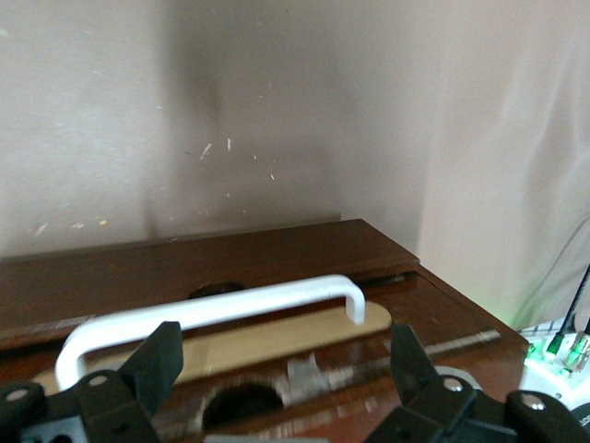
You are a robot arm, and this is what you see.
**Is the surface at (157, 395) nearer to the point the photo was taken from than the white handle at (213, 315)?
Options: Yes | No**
Yes

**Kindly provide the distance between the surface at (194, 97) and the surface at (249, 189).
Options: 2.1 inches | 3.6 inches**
3.6 inches

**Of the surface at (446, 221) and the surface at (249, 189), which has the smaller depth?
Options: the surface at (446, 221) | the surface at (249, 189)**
the surface at (249, 189)

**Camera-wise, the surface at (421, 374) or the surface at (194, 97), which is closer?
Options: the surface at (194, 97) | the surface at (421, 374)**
the surface at (421, 374)

